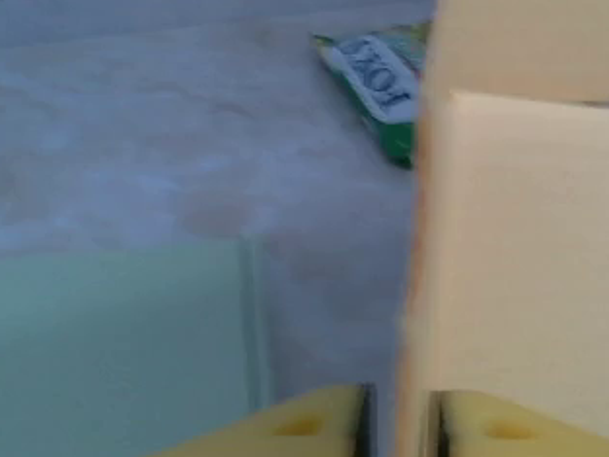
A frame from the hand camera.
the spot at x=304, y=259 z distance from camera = 38.0cm
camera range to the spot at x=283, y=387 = 32.6cm
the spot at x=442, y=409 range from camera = 8.6cm
